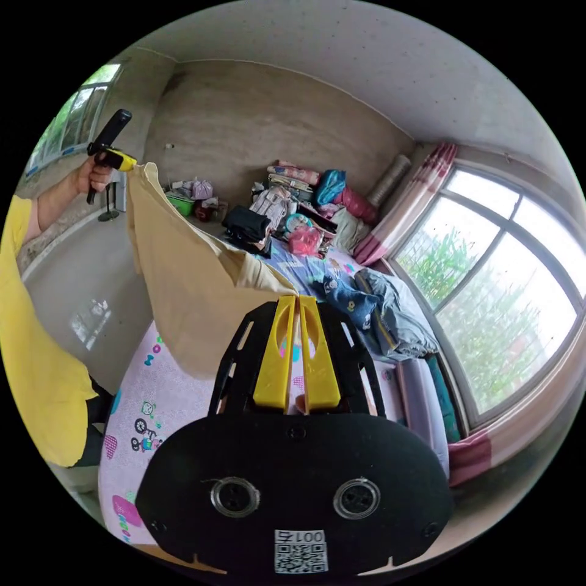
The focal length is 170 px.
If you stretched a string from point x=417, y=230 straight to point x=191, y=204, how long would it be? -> roughly 141.6in
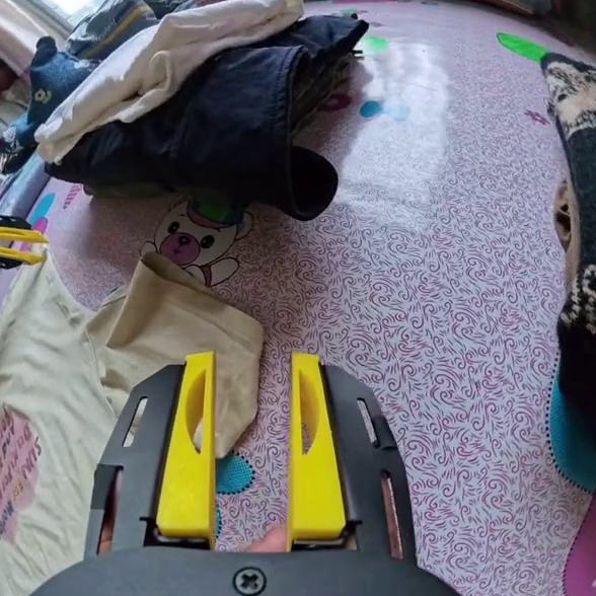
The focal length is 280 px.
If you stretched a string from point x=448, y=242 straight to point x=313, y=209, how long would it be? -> roughly 3.7in
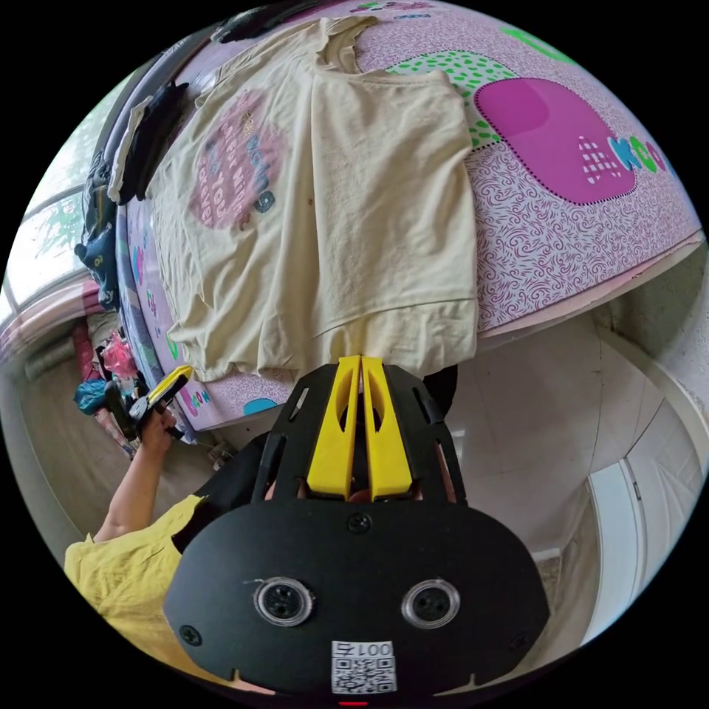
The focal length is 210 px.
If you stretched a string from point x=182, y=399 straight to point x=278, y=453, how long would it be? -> roughly 31.2in
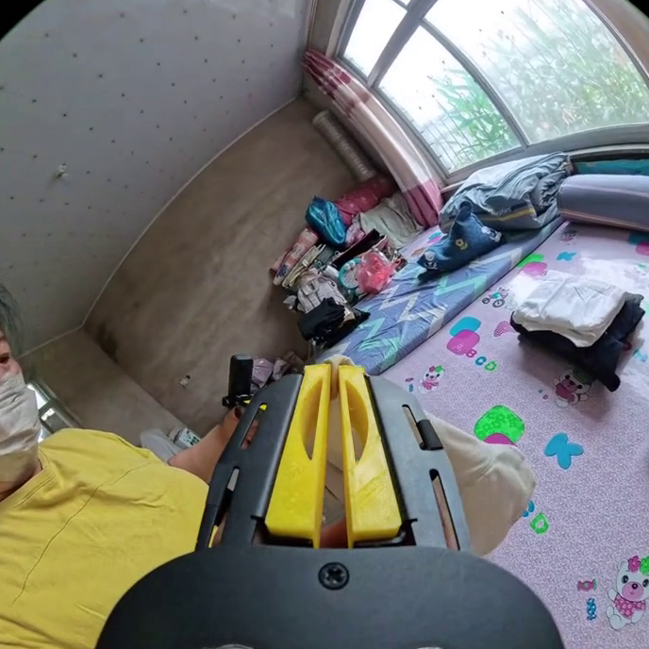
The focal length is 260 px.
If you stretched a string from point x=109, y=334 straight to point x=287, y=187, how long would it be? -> roughly 131.0in
